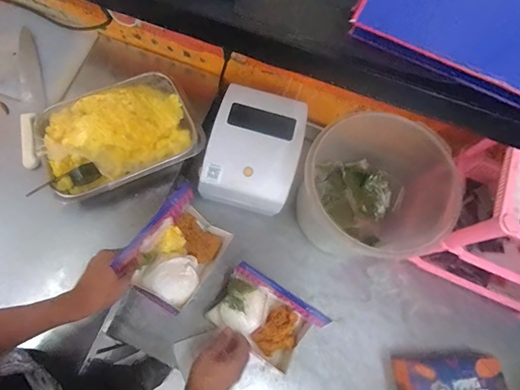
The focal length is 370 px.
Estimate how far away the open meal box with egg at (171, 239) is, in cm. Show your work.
Opposite edges: (190, 184), (114, 270)
Real span ≈ 19.9 cm
Span in pixels = √((190 − 114)² + (270 − 184)²) = 115 px
Depth = focal length × real span / span in pixels = 370 × 19.9 / 115 = 64.0 cm
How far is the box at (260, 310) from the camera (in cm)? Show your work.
Opposite edges: (235, 266), (325, 326)
Real span ≈ 19.9 cm
Span in pixels = √((325 − 235)² + (326 − 266)²) = 108 px
Depth = focal length × real span / span in pixels = 370 × 19.9 / 108 = 68.2 cm
